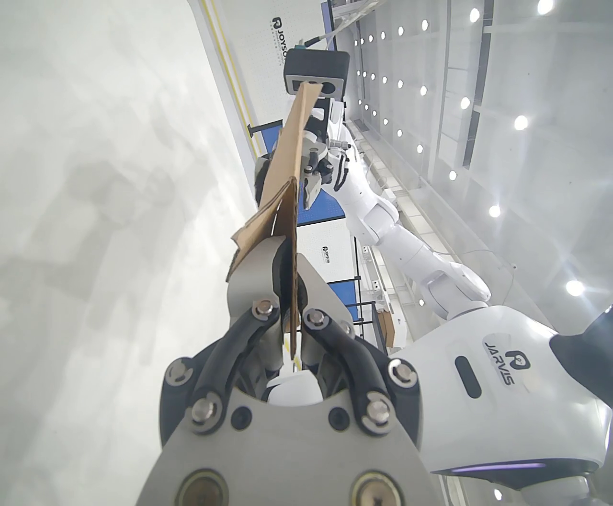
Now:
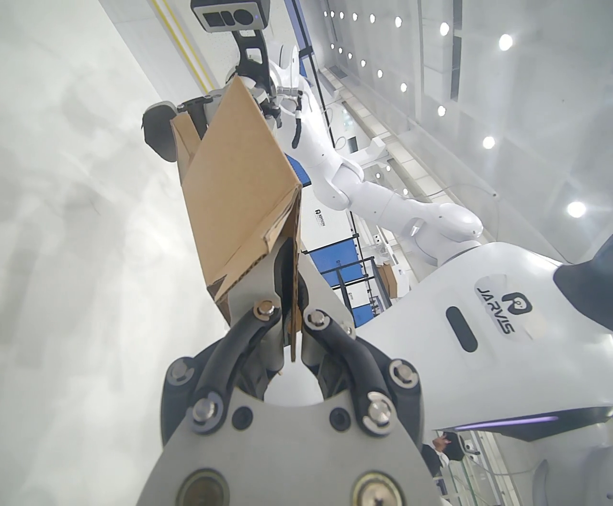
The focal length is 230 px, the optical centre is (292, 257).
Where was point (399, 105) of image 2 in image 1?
[413, 163]
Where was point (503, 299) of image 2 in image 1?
[506, 354]
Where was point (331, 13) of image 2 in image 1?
[364, 73]
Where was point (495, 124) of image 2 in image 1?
[502, 196]
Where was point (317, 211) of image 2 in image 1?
[324, 247]
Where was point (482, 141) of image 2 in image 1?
[488, 209]
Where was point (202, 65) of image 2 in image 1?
[243, 99]
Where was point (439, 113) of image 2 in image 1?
[450, 177]
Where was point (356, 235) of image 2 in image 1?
[358, 278]
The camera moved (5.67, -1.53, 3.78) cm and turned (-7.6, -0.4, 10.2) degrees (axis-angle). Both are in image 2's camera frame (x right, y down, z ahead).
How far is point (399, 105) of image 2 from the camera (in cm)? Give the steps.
Same point in image 1: (413, 163)
Lens distortion: small
Without the rotation = (413, 163) rotated by (7.6, 0.4, -10.2) degrees = (401, 102)
Disparity in y = 102 - 105 = -3 px, too small to triangulate
Depth ≈ 535.5 cm
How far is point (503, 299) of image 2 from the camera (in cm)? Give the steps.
Same point in image 1: (506, 354)
Lens distortion: too large to triangulate
Depth ≈ 30.0 cm
